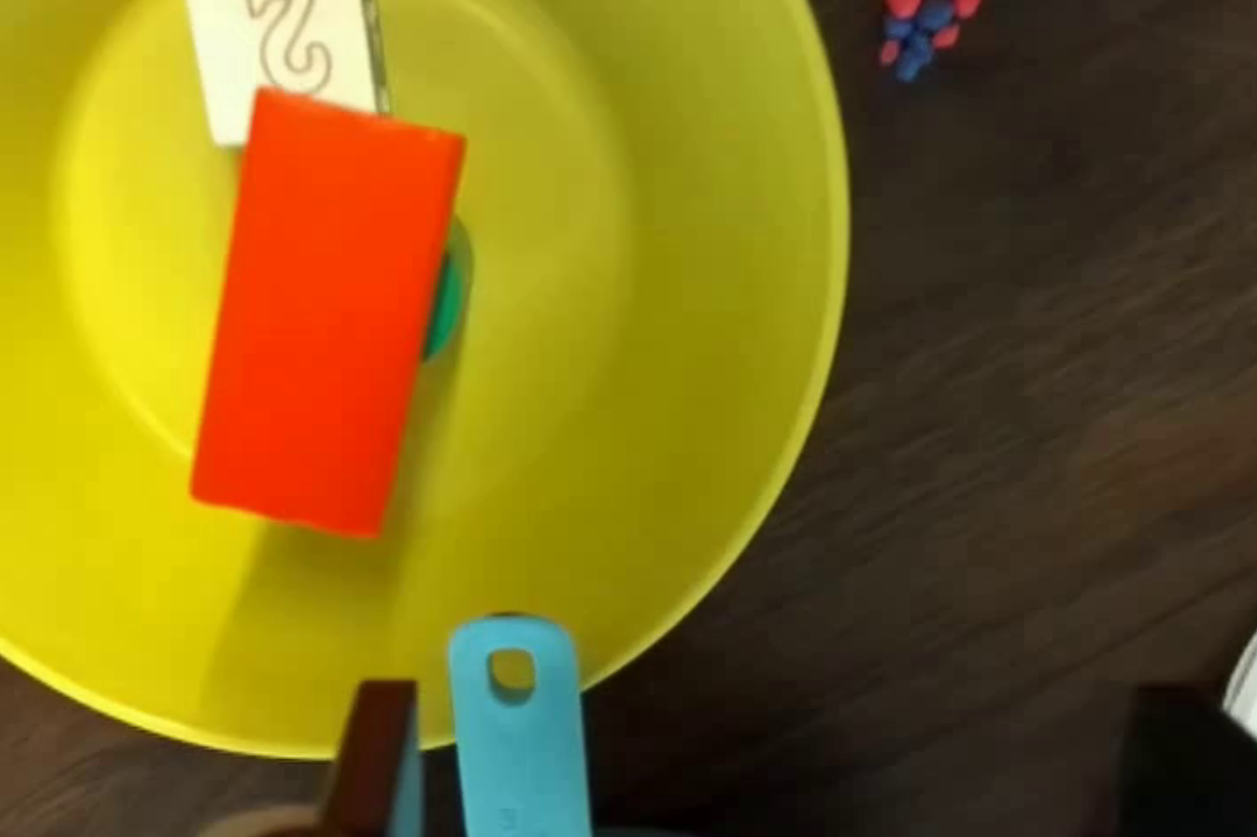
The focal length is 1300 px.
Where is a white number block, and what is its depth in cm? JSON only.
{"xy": [285, 38], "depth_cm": 22.8}
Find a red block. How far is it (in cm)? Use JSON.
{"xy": [329, 317], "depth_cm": 18.4}
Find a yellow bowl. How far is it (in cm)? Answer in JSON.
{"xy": [690, 333], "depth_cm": 25.0}
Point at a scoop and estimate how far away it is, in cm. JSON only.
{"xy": [530, 795], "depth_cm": 22.7}
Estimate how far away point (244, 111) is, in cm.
23.1
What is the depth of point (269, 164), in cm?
17.8
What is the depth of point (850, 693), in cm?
30.5
